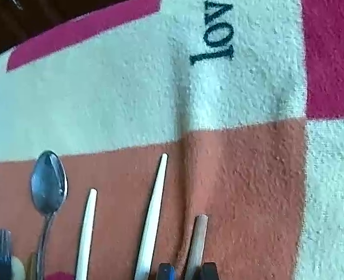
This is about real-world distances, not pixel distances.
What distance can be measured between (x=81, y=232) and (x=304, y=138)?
4.91 inches

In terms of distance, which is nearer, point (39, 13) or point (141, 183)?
point (141, 183)

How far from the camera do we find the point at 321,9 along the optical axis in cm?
13.7

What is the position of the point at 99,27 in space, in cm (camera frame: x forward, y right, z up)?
(20.5, -5.0, 8.1)

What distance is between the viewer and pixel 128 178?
6.46 inches

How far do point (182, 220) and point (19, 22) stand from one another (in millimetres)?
785

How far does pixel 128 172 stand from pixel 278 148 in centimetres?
8.1

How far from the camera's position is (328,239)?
105 millimetres

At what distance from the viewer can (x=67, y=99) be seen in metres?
0.21

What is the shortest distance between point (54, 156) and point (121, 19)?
0.335ft

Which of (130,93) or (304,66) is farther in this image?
(130,93)

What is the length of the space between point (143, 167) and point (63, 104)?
3.53 inches

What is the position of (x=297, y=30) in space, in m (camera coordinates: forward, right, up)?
(0.142, 0.063, 0.059)

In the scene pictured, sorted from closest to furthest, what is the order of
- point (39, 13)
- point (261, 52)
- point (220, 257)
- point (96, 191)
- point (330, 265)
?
point (330, 265)
point (220, 257)
point (261, 52)
point (96, 191)
point (39, 13)

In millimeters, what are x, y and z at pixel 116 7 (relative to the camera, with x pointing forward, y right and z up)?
(203, -39, 96)

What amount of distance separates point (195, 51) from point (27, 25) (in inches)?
28.09

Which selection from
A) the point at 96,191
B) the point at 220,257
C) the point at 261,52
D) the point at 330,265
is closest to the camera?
the point at 330,265

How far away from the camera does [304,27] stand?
0.14 metres

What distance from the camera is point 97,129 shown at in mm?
193

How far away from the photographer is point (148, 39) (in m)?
0.18

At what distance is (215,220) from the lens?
13.0 cm

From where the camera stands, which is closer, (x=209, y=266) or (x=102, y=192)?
(x=209, y=266)

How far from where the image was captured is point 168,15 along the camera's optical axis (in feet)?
0.58
